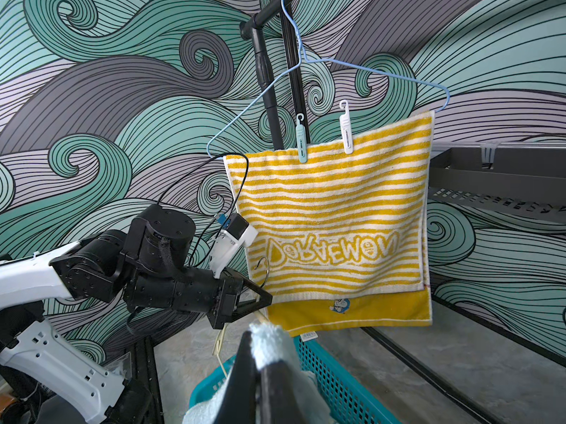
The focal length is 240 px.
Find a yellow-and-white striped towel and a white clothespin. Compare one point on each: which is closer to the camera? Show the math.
Yellow-and-white striped towel: pixel (335, 212), depth: about 42.6 cm
White clothespin: pixel (346, 135), depth: about 37.5 cm
Depths: 37.5 < 42.6
Answer: white clothespin
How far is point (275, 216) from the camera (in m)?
0.457
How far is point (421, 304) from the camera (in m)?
0.472
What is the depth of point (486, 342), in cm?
52.8
